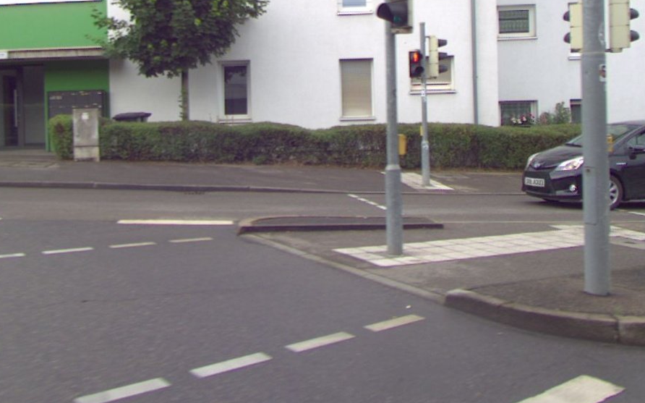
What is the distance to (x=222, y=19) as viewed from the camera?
1670 cm

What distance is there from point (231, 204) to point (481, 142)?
8716 mm

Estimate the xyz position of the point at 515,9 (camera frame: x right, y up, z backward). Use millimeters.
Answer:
(5773, 5575, -21838)

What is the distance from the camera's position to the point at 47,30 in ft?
61.4

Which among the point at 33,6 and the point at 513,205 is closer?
the point at 513,205

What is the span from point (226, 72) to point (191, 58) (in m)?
4.49

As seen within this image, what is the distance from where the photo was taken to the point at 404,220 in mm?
9034

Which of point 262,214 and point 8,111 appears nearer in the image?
point 262,214

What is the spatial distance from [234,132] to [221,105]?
104 inches

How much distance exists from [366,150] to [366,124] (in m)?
0.63

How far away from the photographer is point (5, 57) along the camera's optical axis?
58.2ft

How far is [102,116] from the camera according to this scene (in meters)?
16.9

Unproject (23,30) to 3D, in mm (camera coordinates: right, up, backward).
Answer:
(-8251, 4490, -18710)

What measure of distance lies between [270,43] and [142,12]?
13.2 ft

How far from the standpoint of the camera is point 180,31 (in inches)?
640

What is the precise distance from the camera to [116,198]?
37.6 feet

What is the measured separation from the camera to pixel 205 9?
16.5 m

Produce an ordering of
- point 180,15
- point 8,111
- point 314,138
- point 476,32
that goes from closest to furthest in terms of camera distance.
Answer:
1. point 180,15
2. point 314,138
3. point 476,32
4. point 8,111

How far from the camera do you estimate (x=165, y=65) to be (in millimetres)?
16728

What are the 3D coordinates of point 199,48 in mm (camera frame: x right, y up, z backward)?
(-3014, 3593, -17133)

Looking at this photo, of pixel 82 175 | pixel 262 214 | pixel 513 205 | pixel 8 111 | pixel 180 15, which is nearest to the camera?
pixel 262 214

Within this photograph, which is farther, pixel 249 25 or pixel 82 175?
pixel 249 25

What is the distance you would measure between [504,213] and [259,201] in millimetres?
3730
